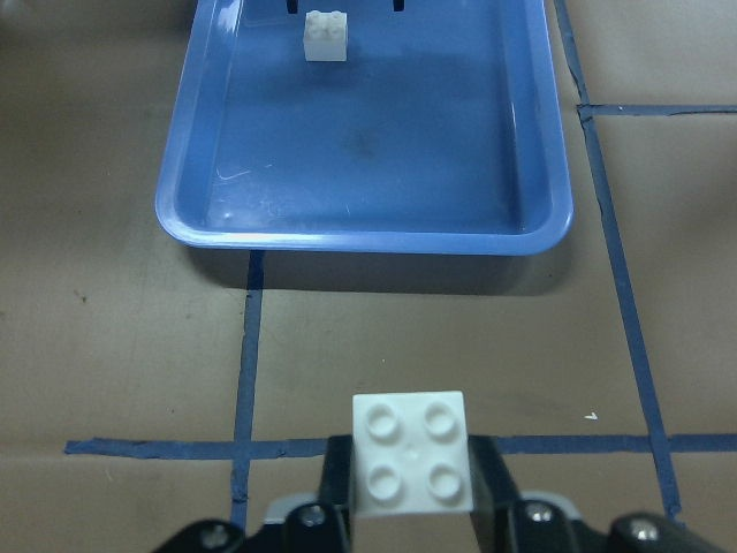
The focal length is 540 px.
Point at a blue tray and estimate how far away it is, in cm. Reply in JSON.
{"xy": [420, 144], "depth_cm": 39.3}
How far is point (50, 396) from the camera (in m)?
0.320
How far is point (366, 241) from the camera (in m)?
0.322
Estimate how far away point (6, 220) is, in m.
0.371
